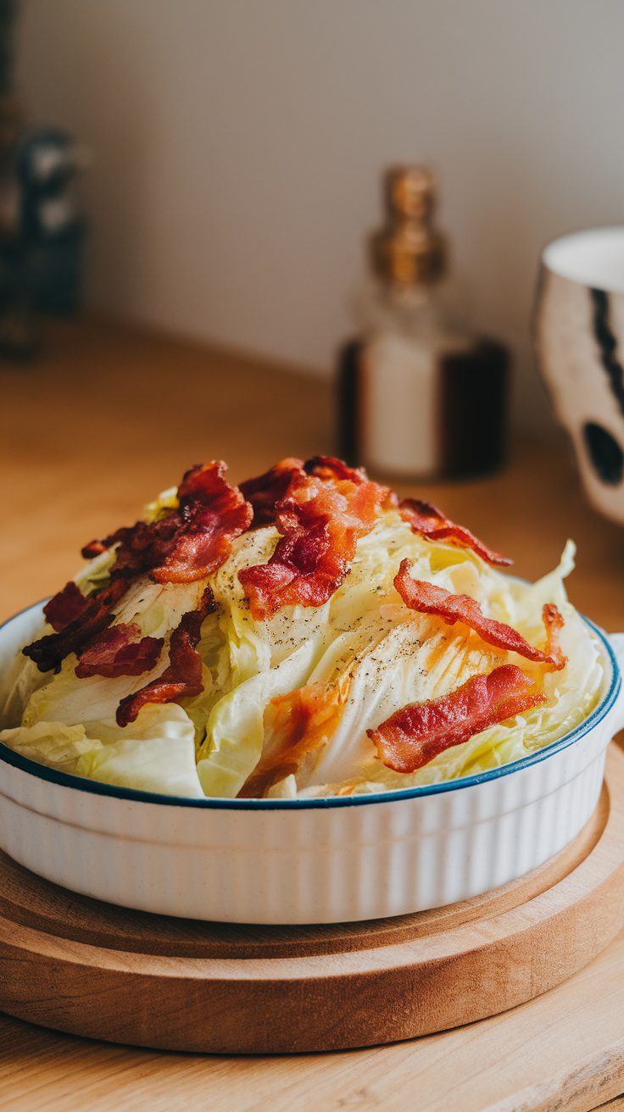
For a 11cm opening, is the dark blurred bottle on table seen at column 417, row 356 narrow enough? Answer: yes
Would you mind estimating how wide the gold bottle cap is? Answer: approx. 2.8cm
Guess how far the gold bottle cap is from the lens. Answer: approx. 85.5cm
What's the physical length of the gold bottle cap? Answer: approx. 4.8cm
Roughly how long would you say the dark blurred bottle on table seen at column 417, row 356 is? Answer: approx. 12.6cm
